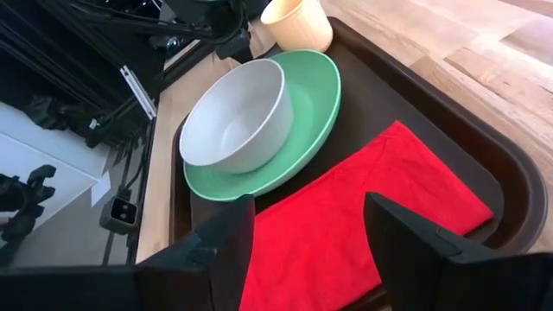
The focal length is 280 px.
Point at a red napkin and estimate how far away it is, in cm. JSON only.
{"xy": [312, 271], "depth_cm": 24.8}
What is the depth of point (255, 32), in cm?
64.7
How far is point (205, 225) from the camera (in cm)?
7.6
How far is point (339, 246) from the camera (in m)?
0.248
